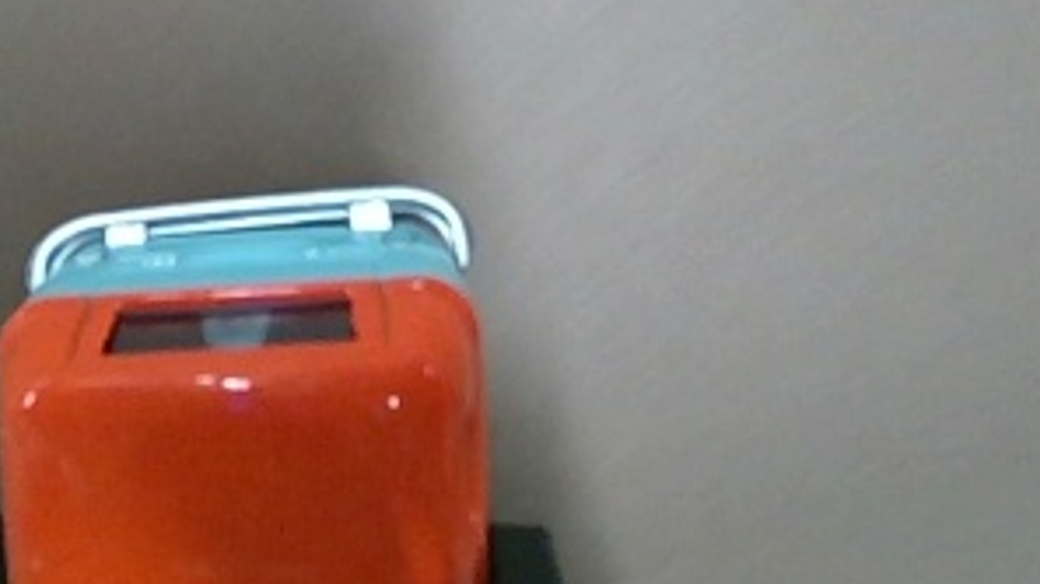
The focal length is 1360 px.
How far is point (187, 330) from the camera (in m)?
0.124
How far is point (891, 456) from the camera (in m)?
0.178
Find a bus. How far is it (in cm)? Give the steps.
Location: (243, 424)
Edge pixels: (8, 572), (484, 562)
Size in pixels = sqrt((484 - 8)**2 + (572 - 562)**2) = 476 px
True size ~ 4.2 cm
Distance from the camera = focal length * true size / size in pixels = 1360 * 4.2 / 476 = 12.0 cm
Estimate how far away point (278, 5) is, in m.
0.168
